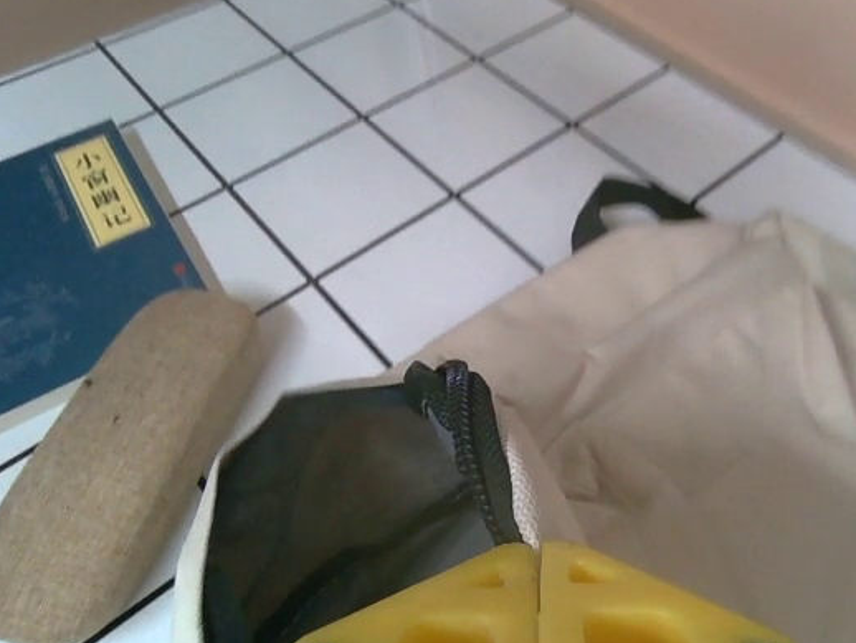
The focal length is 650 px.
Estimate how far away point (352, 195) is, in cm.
39.7
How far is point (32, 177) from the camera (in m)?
0.387
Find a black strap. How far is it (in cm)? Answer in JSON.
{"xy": [615, 192], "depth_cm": 38.8}
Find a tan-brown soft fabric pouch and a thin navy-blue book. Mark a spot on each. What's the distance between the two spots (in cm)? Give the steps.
Tan-brown soft fabric pouch: at (93, 506), depth ~ 25.2 cm
Thin navy-blue book: at (90, 247), depth ~ 35.8 cm
Gap in the image plane ~ 13.7 cm
Depth gap = 35.8 - 25.2 = 10.6 cm
Total distance = sqrt(gap in the image plane**2 + depth gap**2) = sqrt(13.7**2 + 10.6**2) = 17.3 cm
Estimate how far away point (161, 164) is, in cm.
41.1
